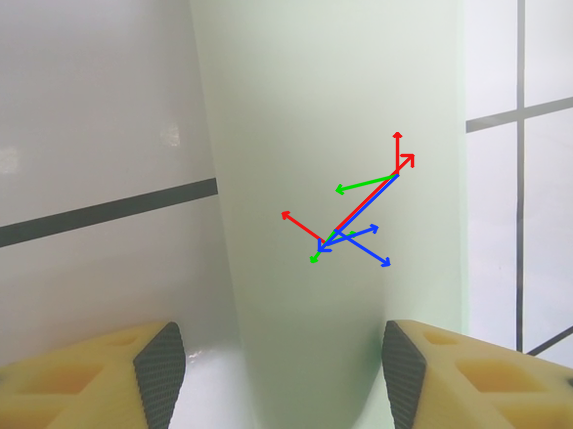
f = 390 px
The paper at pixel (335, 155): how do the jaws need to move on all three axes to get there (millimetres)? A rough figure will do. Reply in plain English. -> That's 14 millimeters right, 38 millimeters up and 25 millimeters forward.
